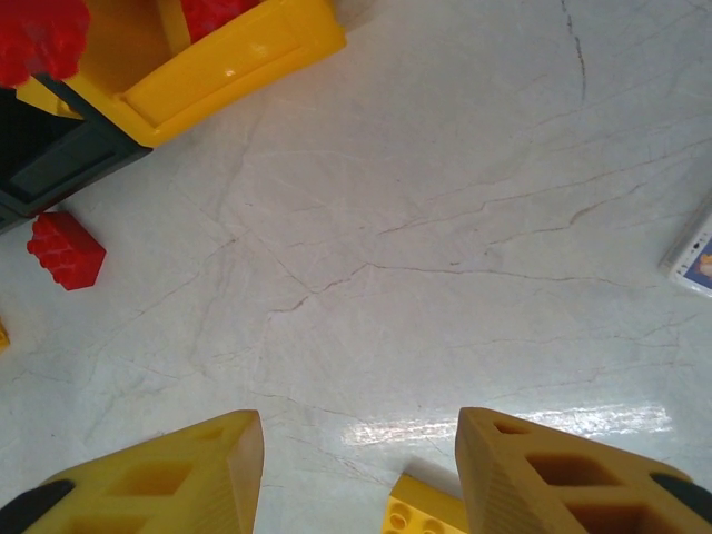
<question>If the printed card @ [695, 250] were turned to face away from the yellow lego @ [428, 514], which way would it face in the image, right or left?</question>
<answer>right</answer>
<question>If the photo were flipped upside down, which of the printed card @ [695, 250] or the yellow lego @ [428, 514] would end up nearer the bottom edge?</question>
<answer>the printed card</answer>
<question>Suppose the printed card @ [695, 250] slid a tiny bit right within the picture. Would its on-screen distance from the yellow lego @ [428, 514] grow?</question>
<answer>yes</answer>
